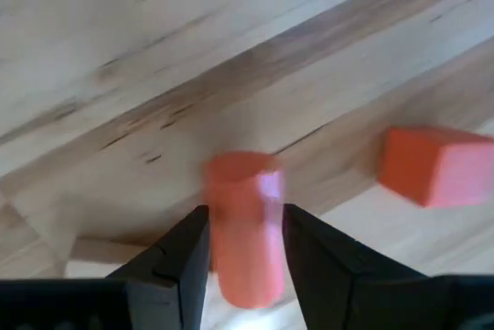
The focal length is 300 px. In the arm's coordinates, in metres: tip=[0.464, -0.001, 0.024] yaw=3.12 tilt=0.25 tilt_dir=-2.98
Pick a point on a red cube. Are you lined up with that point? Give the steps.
Red cube: at (436, 165)
Spot straight below the gripper: (245, 212)
Offset right in the picture: about 0.088 m
Offset up in the picture: about 0.013 m
Picture right, in the arm's axes = (cos(yaw), sin(yaw)) = (cos(3.12), sin(3.12)) = (-1.000, 0.022)
Picture up, in the arm's axes = (-sin(yaw), cos(yaw)) = (-0.022, -1.000)
Move = offset right * picture right + offset up * picture up = 0.088 * (-1.000, 0.022) + 0.013 * (-0.022, -1.000) = (-0.088, -0.011) m
Target = tip + move = (0.464, -0.001) + (-0.088, -0.011) = (0.376, -0.012) m
Distance to move = sqrt((-0.088)^2 + (-0.011)^2) = 0.089 m
Lined up (within 0.02 m)? 0.089 >= 0.02, so no
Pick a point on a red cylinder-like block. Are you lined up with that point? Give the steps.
Red cylinder-like block: at (241, 240)
Spot straight below the gripper: (245, 212)
Offset right in the picture: about -0.001 m
Offset up in the picture: about -0.012 m
Picture right, in the arm's axes = (cos(yaw), sin(yaw)) = (cos(3.12), sin(3.12)) = (-1.000, 0.022)
Picture up, in the arm's axes = (-sin(yaw), cos(yaw)) = (-0.022, -1.000)
Move = offset right * picture right + offset up * picture up = -0.001 * (-1.000, 0.022) + (-0.012) * (-0.022, -1.000) = (0.001, 0.012) m
Target = tip + move = (0.464, -0.001) + (0.001, 0.012) = (0.465, 0.011) m
Distance to move = sqrt(0.001^2 + 0.012^2) = 0.012 m
Lined up (within 0.02 m)? 0.012 < 0.02, so yes
